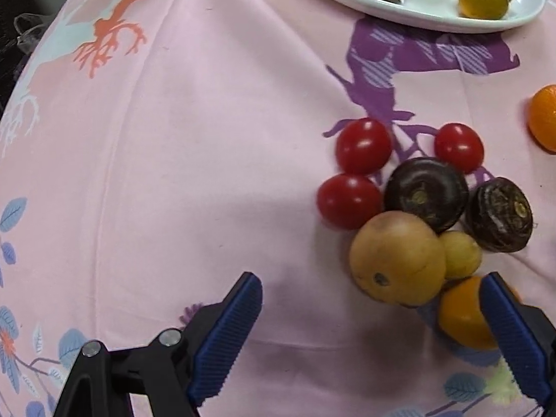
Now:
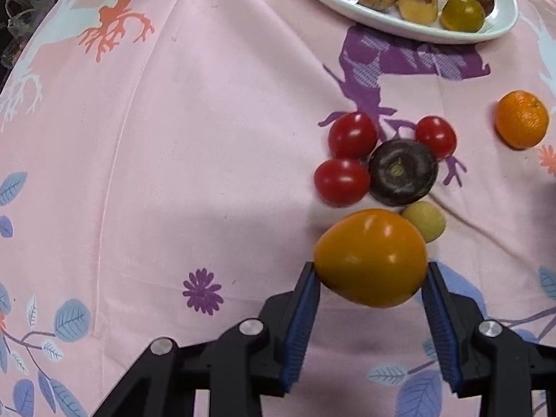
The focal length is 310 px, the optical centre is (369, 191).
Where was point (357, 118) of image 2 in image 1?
[367, 125]
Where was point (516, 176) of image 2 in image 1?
[553, 184]
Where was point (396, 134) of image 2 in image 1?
[414, 144]
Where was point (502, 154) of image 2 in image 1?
[536, 159]
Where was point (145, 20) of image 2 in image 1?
[138, 30]
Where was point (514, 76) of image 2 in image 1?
[546, 68]
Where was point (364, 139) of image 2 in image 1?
[376, 150]
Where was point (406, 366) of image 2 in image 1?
[424, 408]
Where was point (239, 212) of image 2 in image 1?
[236, 241]
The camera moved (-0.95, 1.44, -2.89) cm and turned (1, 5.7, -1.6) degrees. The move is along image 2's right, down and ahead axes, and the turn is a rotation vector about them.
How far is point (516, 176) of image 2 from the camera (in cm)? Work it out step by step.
In image 1: (553, 184)
Lens distortion: too large to triangulate
Depth: about 22.9 cm
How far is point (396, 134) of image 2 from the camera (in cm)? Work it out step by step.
In image 1: (414, 144)
Lens distortion: small
With the camera's turn undone = (414, 144) rotated by (-1, -5.7, 1.6) degrees = (384, 151)
Parallax in y = 151 - 134 = 17 px
Pixels from centre = 151 - 191 = -40 px
Depth = (focal length * move down - pixels from centre * move ahead) / parallax = (310 * 1.44 - (-40) * (-2.89)) / 17 = (446.4 - 115.6) / 17 = 330.8 / 17 = 19.5 cm
